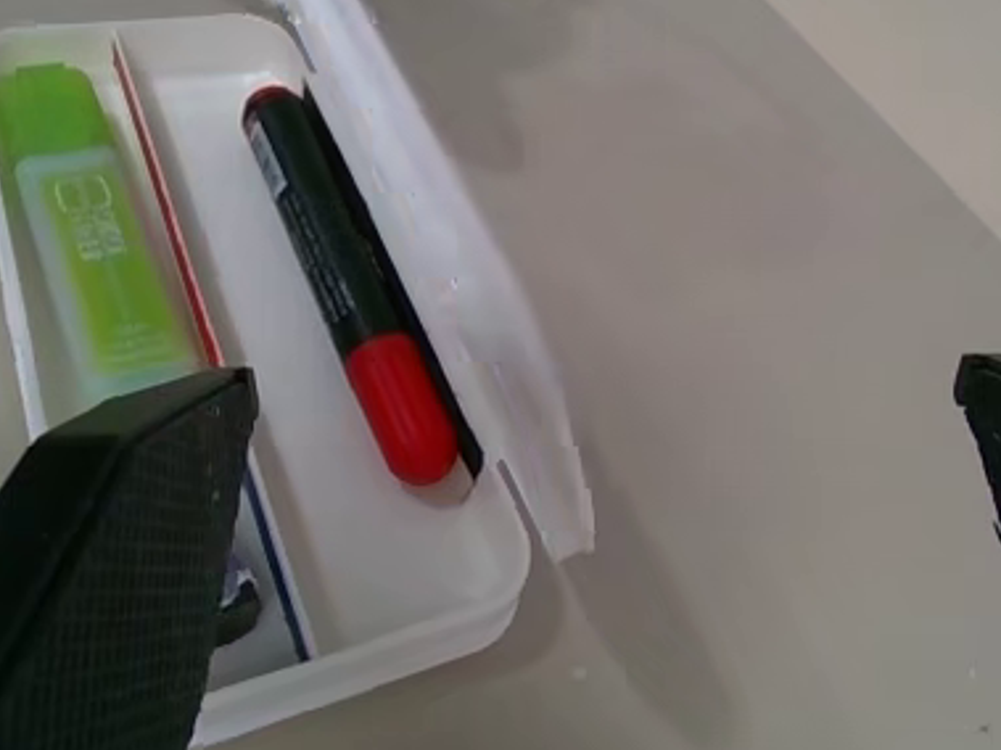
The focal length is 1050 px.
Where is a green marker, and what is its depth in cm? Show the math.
Position in the image: (122, 326)
Edges: (36, 244), (133, 210)
Size in the image = sqrt((133 - 36)^2 + (244 - 210)^2) = 103 px
Actual size: about 2.4 cm
Distance = focal length * actual size / size in the image = 1050 * 2.4 / 103 = 24.5 cm
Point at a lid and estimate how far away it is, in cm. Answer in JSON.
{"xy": [46, 109], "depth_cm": 27.1}
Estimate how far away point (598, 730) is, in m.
0.22
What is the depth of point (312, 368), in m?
0.26
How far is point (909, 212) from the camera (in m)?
0.37
